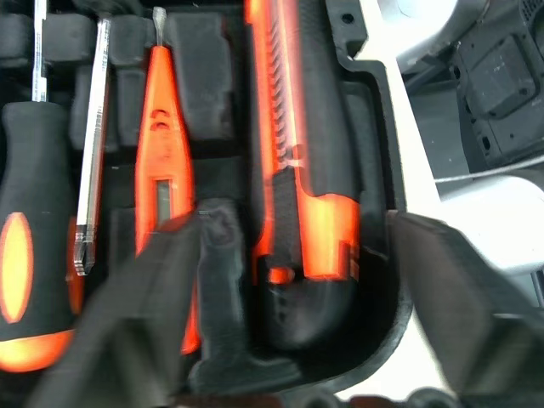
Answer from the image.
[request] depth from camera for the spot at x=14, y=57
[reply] 11.5 cm
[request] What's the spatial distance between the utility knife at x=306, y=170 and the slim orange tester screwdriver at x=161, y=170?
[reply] 4.6 cm
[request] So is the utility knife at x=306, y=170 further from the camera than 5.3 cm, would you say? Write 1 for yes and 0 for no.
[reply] 1
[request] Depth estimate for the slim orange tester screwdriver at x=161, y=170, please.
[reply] 10.7 cm
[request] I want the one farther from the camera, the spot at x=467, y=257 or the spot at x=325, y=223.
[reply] the spot at x=325, y=223
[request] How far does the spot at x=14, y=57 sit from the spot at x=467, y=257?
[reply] 15.1 cm
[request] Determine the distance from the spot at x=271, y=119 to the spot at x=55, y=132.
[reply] 7.1 cm
